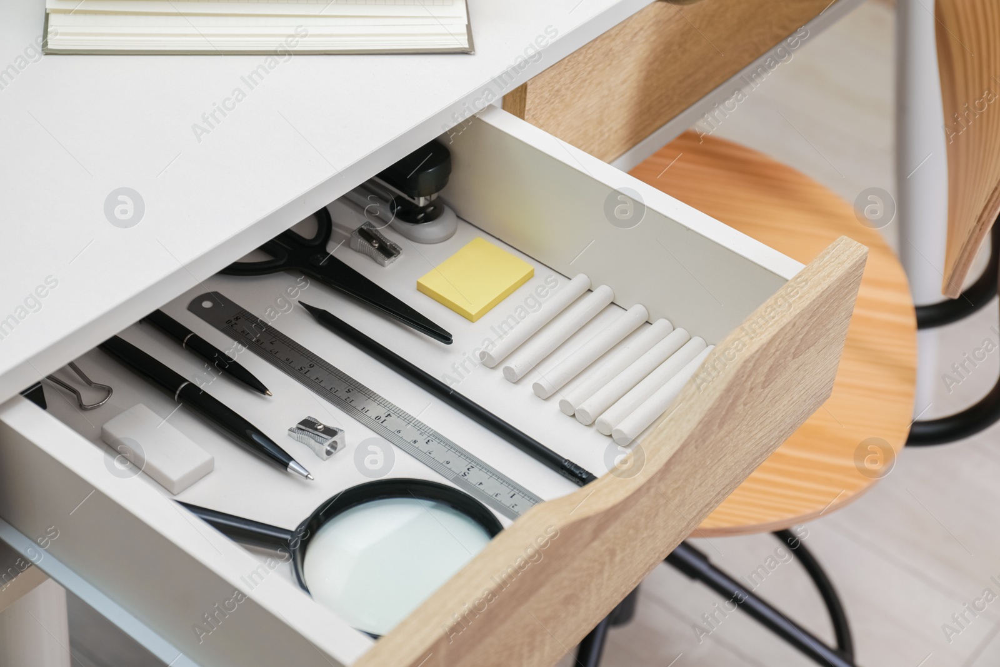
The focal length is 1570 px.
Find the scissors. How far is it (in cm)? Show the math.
Position in the image: (332, 273)
Edge pixels: (266, 243), (450, 335)
Apparent span = √((450 − 266)² + (335 − 243)²) = 206 px
Physical span ≈ 10.3 cm
Distance = focal length × physical span ÷ apparent span = 1570 × 10.3 ÷ 206 = 78.5 cm
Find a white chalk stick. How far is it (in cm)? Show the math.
Position in the image: (630, 377)
Edge pixels: (577, 420), (686, 331)
Apparent span = √((686 − 577)² + (420 − 331)²) = 141 px
Physical span ≈ 6.7 cm
Distance = focal length × physical span ÷ apparent span = 1570 × 6.7 ÷ 141 = 74.6 cm
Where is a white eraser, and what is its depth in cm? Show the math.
Position in the image: (157, 448)
Edge pixels: (108, 420), (203, 476)
Apparent span = √((203 − 108)² + (476 − 420)²) = 110 px
Physical span ≈ 4.8 cm
Distance = focal length × physical span ÷ apparent span = 1570 × 4.8 ÷ 110 = 68.5 cm
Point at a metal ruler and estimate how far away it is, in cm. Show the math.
Position in the image: (365, 406)
Edge pixels: (194, 298), (527, 508)
Apparent span = √((527 − 194)² + (508 − 298)²) = 394 px
Physical span ≈ 18.4 cm
Distance = focal length × physical span ÷ apparent span = 1570 × 18.4 ÷ 394 = 73.3 cm
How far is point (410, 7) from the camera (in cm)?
79.6
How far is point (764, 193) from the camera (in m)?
1.021
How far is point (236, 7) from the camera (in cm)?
78.3
